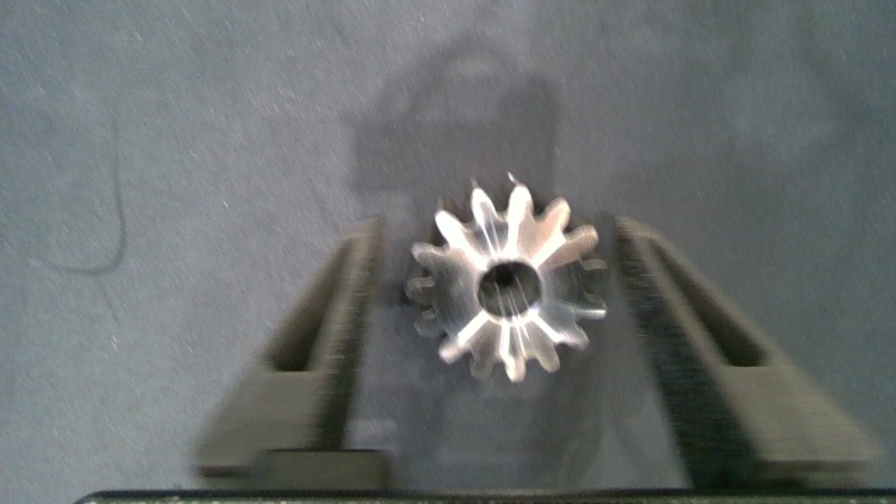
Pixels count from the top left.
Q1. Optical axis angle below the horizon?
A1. 74 deg.

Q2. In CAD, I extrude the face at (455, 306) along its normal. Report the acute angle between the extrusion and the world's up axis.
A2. 15 deg.

